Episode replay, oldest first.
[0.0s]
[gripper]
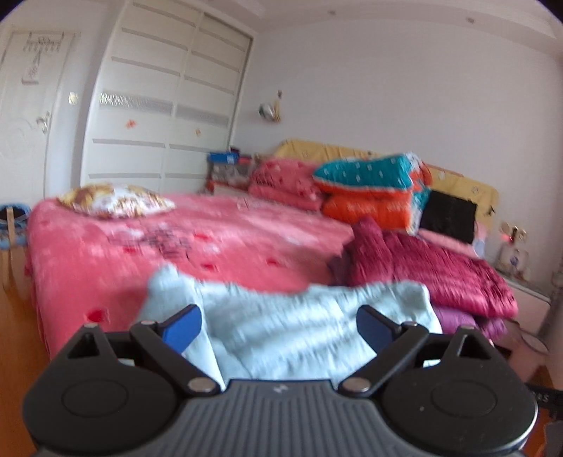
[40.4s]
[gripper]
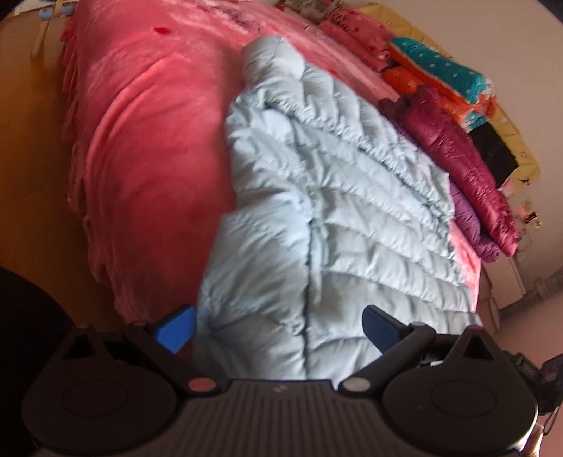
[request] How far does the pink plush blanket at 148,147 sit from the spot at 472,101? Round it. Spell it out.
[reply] one hundred forty-one centimetres
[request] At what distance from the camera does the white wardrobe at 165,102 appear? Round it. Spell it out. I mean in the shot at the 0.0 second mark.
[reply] one hundred ninety centimetres
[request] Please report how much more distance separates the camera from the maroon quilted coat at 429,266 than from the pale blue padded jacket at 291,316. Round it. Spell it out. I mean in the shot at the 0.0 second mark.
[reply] twenty-two centimetres
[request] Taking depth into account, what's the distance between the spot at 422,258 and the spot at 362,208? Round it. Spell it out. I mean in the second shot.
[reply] eleven centimetres
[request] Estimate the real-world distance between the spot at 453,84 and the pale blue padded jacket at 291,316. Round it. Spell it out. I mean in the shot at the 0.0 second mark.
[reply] two hundred eleven centimetres
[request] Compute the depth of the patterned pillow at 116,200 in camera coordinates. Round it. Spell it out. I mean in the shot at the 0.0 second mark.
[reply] sixty-nine centimetres
